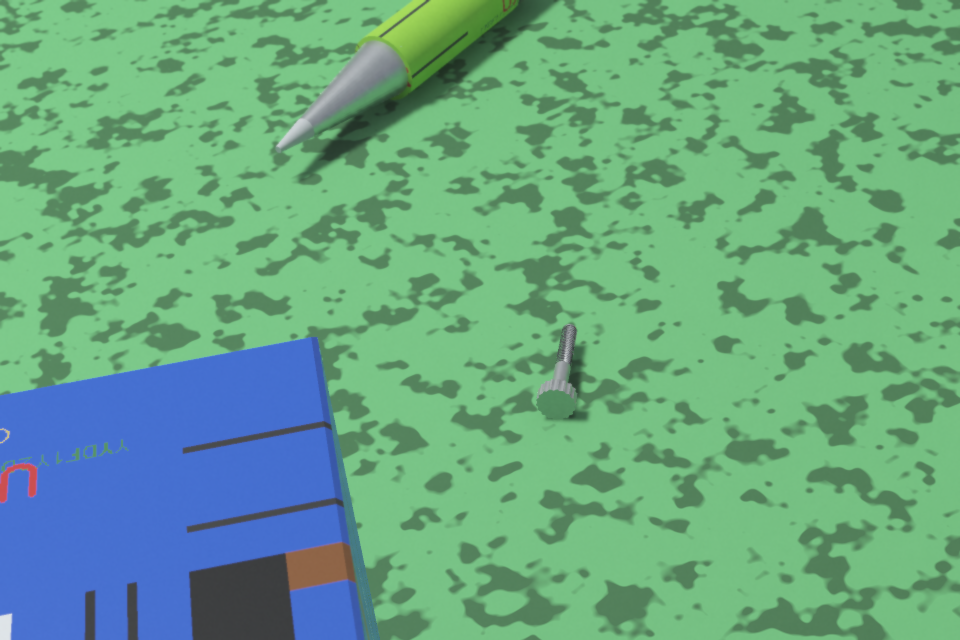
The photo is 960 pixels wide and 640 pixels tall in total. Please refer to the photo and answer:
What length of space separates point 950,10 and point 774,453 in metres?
0.161

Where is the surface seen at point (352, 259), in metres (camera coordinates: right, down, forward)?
(-0.026, -0.013, 0.371)

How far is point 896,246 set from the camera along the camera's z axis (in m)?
0.354

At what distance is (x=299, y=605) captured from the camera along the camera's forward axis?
7.77 inches

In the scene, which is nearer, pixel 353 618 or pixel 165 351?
pixel 353 618

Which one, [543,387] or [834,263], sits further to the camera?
[834,263]

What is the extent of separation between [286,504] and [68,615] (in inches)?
1.10

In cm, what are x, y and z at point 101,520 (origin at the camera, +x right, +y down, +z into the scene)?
(-4.5, 2.4, 21.2)

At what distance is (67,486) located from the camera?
21.7cm

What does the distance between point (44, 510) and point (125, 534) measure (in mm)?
12

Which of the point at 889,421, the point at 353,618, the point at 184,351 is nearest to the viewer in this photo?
the point at 353,618

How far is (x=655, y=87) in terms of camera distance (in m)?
0.412

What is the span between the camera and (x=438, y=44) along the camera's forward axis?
1.369ft

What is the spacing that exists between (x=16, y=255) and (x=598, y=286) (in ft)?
0.416

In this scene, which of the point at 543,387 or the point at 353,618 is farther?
the point at 543,387

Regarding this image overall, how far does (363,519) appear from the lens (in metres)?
0.309

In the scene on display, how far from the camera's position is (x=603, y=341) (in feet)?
1.117

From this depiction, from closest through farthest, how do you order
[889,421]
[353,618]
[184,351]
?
[353,618], [889,421], [184,351]

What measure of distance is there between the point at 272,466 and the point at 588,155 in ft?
0.625

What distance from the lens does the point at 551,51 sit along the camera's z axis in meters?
0.430

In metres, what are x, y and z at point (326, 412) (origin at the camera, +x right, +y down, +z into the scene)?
(-0.019, 0.012, 0.224)

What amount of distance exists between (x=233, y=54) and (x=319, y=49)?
0.86 inches

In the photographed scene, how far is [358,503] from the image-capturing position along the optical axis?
312 millimetres
